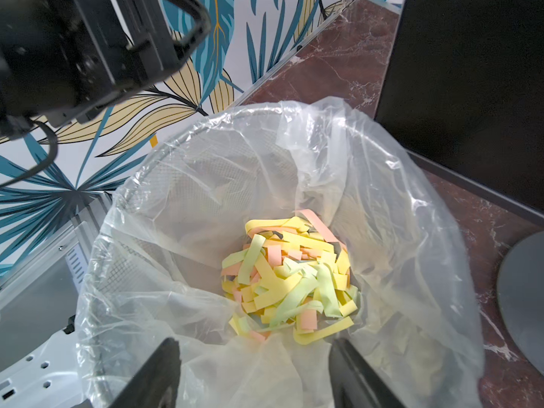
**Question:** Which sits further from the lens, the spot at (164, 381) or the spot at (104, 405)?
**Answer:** the spot at (104, 405)

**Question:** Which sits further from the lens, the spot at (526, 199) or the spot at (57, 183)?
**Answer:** the spot at (57, 183)

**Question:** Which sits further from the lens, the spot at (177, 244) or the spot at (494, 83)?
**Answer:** the spot at (177, 244)

